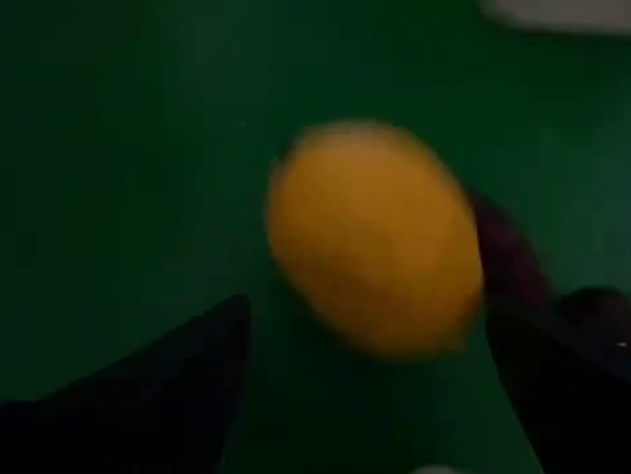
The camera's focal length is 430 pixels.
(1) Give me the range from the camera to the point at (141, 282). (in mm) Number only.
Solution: 137
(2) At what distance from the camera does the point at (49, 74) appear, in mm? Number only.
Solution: 154
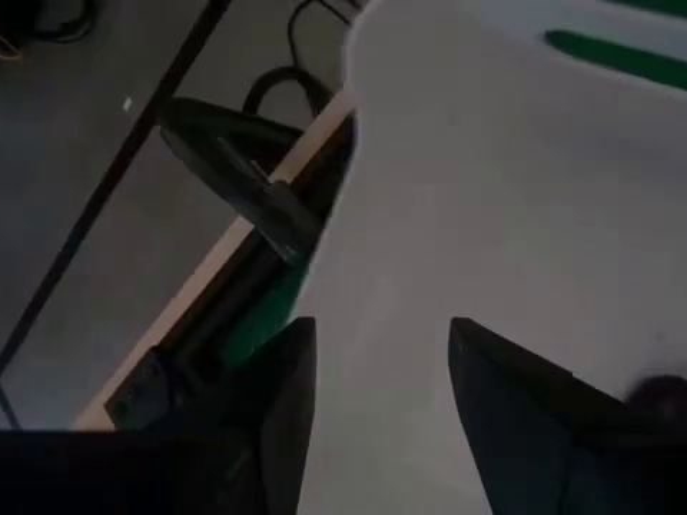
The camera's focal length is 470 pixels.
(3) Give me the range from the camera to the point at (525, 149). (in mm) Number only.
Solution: 176
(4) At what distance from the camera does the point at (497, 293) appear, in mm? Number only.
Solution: 183
